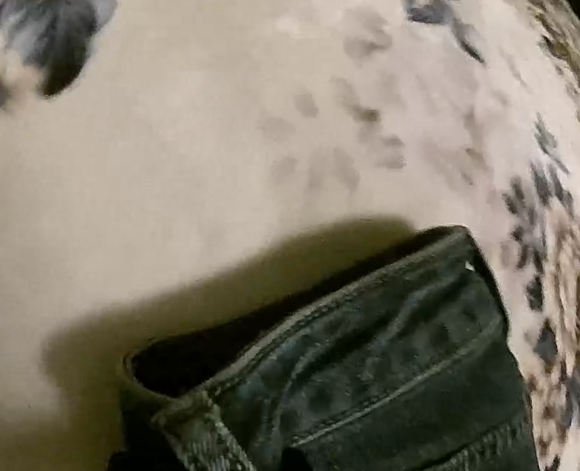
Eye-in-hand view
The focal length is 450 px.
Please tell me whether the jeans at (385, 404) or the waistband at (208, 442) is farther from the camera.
That would be the jeans.

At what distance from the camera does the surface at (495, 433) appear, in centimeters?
The depth is 14.0 centimetres.

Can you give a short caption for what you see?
Dark jeans on floral fabric

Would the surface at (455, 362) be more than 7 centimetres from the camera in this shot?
Yes

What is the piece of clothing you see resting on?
It is resting on a cream surface with a floral print.

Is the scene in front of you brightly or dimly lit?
The scene is dimly lit.

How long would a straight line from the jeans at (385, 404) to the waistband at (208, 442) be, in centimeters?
Somewhere around 5.5 centimetres.

